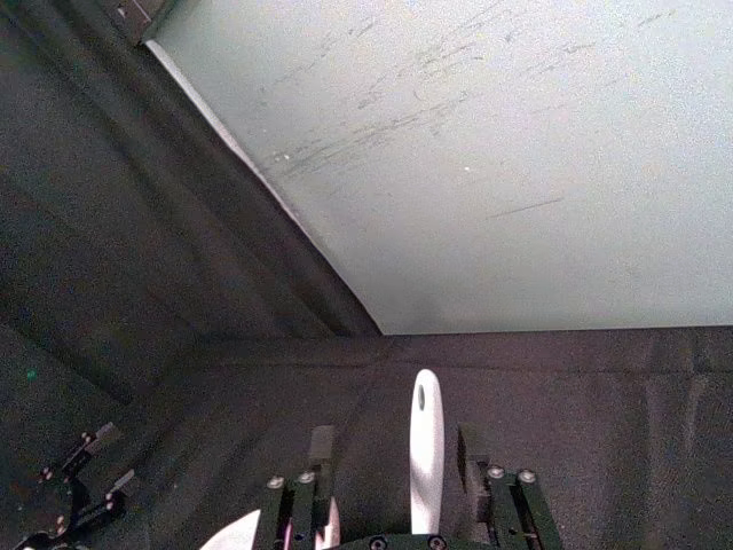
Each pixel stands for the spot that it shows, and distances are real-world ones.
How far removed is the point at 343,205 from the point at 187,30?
38.9cm

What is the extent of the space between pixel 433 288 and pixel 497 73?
440 mm

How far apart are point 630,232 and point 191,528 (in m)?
0.652

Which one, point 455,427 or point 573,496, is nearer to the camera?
point 573,496

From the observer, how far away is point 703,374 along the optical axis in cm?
28.3

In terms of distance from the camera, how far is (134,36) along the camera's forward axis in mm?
752

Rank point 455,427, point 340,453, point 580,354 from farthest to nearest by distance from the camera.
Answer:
point 340,453, point 455,427, point 580,354

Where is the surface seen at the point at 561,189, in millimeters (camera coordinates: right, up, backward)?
(271, 120, -621)

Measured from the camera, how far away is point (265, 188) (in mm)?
898

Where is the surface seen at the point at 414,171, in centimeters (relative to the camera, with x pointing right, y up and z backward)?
(7.7, 16.7, -72.0)

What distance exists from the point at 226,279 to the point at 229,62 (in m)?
0.411

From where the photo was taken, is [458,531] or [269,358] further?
[269,358]

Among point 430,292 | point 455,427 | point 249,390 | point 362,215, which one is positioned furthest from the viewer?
point 430,292

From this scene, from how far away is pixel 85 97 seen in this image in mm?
766

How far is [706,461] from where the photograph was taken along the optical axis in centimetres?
25.2

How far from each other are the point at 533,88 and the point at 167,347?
0.792 meters

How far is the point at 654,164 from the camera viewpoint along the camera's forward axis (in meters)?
0.542

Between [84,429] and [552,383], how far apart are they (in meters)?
0.829

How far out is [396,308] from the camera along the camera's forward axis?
1.002m

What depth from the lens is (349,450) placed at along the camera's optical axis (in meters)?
0.425

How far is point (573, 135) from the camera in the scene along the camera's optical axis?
0.563m

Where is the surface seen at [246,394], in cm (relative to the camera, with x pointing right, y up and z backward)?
(-16.1, -16.0, -60.8)

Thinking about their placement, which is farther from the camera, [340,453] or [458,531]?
[340,453]
